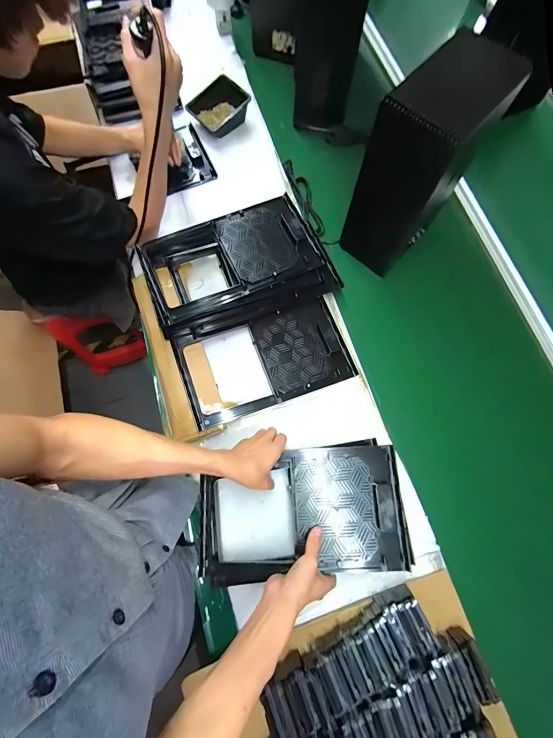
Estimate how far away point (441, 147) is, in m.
0.558
